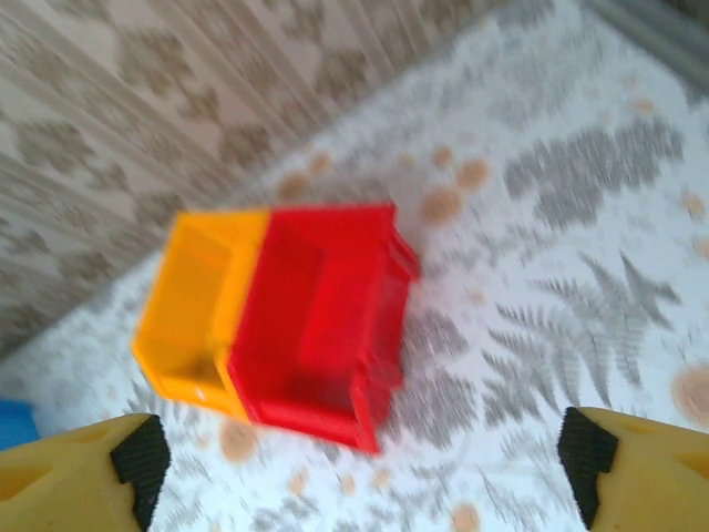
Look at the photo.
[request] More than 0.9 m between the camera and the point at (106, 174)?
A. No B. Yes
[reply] A
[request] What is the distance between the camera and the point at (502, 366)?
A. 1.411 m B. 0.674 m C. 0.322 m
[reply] C
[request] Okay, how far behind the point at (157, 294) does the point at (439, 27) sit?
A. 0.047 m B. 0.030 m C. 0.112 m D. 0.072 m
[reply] D
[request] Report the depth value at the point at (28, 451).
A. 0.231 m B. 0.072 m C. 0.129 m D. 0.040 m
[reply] B
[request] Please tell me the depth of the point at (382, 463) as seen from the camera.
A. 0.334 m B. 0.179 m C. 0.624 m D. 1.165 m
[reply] A
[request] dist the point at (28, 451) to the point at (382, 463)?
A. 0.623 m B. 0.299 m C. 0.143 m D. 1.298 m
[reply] B
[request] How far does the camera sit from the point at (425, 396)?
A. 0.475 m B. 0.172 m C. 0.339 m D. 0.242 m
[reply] C
